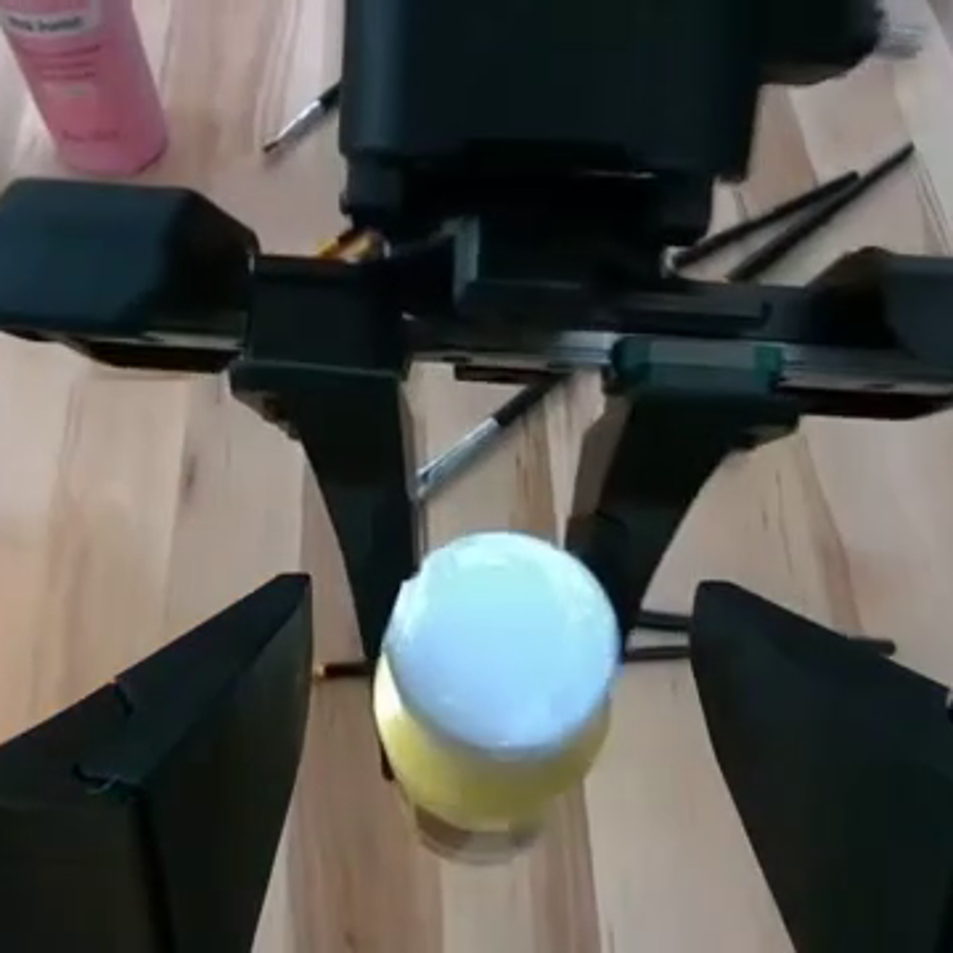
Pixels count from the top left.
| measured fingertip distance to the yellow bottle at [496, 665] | 0.010 metres |
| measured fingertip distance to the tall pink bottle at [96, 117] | 0.322 metres |
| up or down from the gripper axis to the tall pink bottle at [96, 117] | up |
